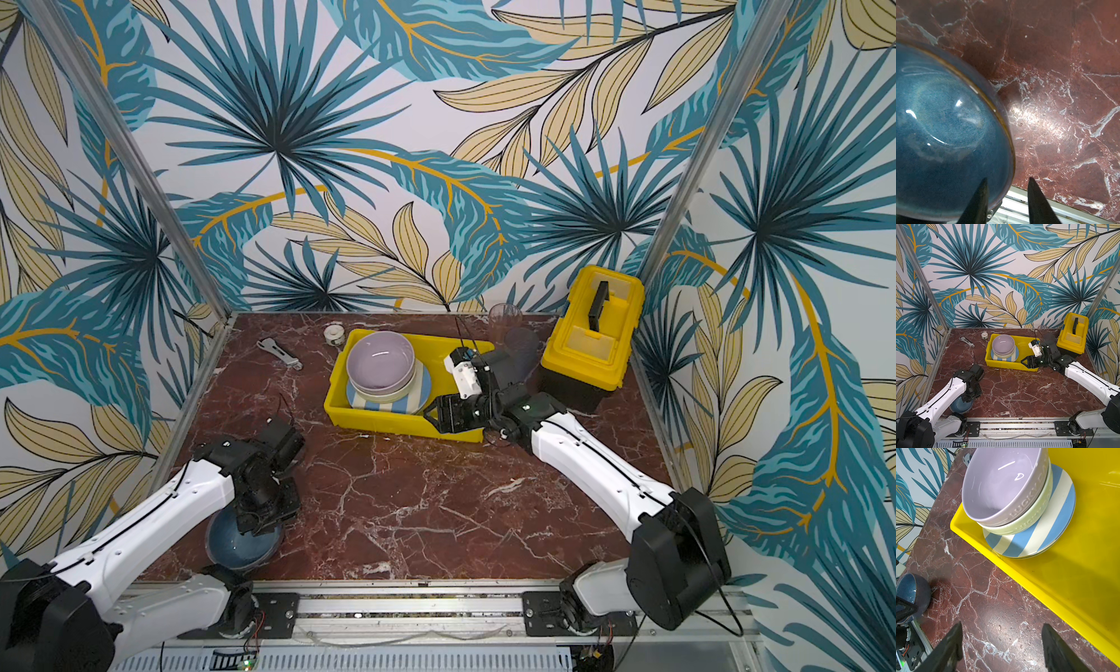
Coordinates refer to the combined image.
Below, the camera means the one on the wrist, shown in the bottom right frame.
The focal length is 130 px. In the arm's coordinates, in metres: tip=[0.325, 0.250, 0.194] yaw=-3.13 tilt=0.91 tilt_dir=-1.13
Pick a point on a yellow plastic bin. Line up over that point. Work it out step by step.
Yellow plastic bin: pixel (1116, 544)
Going straight down, the gripper lands at: (1042, 613)
Gap right in the picture ~ 0.134 m
Gap up in the picture ~ 0.104 m
Picture right, in the arm's axes = (cos(yaw), sin(yaw)) = (cos(-3.13), sin(-3.13)) = (-1.000, -0.012)
Picture up, in the arm's axes = (-sin(yaw), cos(yaw)) = (0.012, -1.000)
Move = gap right * picture right + gap up * picture up = 0.134 * (-1.000, -0.012) + 0.104 * (0.012, -1.000) = (-0.133, -0.106) m
Goal = tip + move = (0.325, 0.250) + (-0.133, -0.106) = (0.192, 0.144) m
Distance to move = sqrt((-0.133)**2 + (-0.106)**2) = 0.170 m
Lined up before the move (within 0.02 m)? 0.170 >= 0.02, so no
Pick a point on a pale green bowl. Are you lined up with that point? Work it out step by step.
Pale green bowl: pixel (1028, 518)
Going straight down, the gripper lands at: (1042, 613)
Gap right in the picture ~ 0.013 m (as if seen from straight overhead; perspective puts the point's pixel left of the landing spot)
Gap up in the picture ~ 0.134 m
Picture right, in the arm's axes = (cos(yaw), sin(yaw)) = (cos(-3.13), sin(-3.13)) = (-1.000, -0.012)
Picture up, in the arm's axes = (-sin(yaw), cos(yaw)) = (0.012, -1.000)
Move = gap right * picture right + gap up * picture up = 0.013 * (-1.000, -0.012) + 0.134 * (0.012, -1.000) = (-0.011, -0.134) m
Goal = tip + move = (0.325, 0.250) + (-0.011, -0.134) = (0.314, 0.116) m
Distance to move = sqrt((-0.011)**2 + (-0.134)**2) = 0.134 m
Lined up (within 0.02 m)? 0.134 >= 0.02, so no
